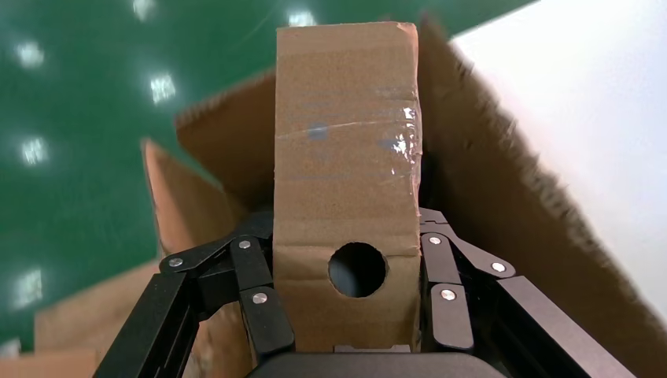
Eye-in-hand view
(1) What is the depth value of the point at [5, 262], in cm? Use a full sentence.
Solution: Relative to the camera, the point at [5, 262] sits at a depth of 139.9 cm.
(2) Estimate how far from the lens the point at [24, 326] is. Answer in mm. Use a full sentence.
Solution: The depth of the point at [24, 326] is 1316 mm.
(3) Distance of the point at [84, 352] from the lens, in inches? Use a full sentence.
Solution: In this image, the depth of the point at [84, 352] is roughly 42.6 in.
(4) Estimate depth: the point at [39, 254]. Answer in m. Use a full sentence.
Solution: From the lens, the point at [39, 254] is about 1.383 m away.
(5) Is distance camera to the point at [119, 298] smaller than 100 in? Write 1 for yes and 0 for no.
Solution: 1
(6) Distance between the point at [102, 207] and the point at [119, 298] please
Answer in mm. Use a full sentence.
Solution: The point at [102, 207] and the point at [119, 298] sit about 413 mm from each other.
